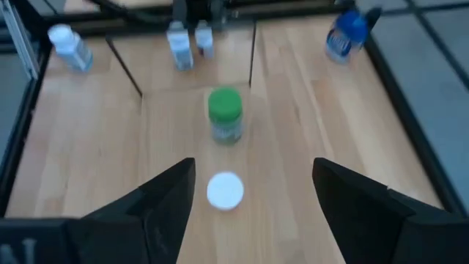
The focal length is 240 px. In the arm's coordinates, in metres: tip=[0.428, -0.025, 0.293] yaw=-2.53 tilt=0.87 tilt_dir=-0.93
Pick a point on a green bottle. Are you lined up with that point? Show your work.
Green bottle: pixel (225, 114)
Going straight down, the gripper lands at: (248, 235)
Error right in the image ~ -0.029 m
Error up in the image ~ 0.134 m
Image right, in the arm's axes = (cos(yaw), sin(yaw)) = (cos(-2.53), sin(-2.53)) = (-0.819, -0.574)
Image up, in the arm's axes = (-sin(yaw), cos(yaw)) = (0.574, -0.819)
Move = error right * image right + error up * image up = -0.029 * (-0.819, -0.574) + 0.134 * (0.574, -0.819) = (0.101, -0.093) m
New position = tip + move = (0.428, -0.025) + (0.101, -0.093) = (0.529, -0.118) m
Distance to move = sqrt(0.101**2 + (-0.093)**2) = 0.137 m
Lined up (within 0.02 m)? 0.137 >= 0.02, so no
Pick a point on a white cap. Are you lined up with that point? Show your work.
White cap: pixel (225, 191)
Going straight down, the gripper lands at: (248, 235)
Error right in the image ~ -0.029 m
Error up in the image ~ 0.042 m
Image right, in the arm's axes = (cos(yaw), sin(yaw)) = (cos(-2.53), sin(-2.53)) = (-0.819, -0.574)
Image up, in the arm's axes = (-sin(yaw), cos(yaw)) = (0.574, -0.819)
Move = error right * image right + error up * image up = -0.029 * (-0.819, -0.574) + 0.042 * (0.574, -0.819) = (0.048, -0.018) m
New position = tip + move = (0.428, -0.025) + (0.048, -0.018) = (0.476, -0.043) m
Distance to move = sqrt(0.048**2 + (-0.018)**2) = 0.051 m
Lined up (within 0.02 m)? 0.051 >= 0.02, so no
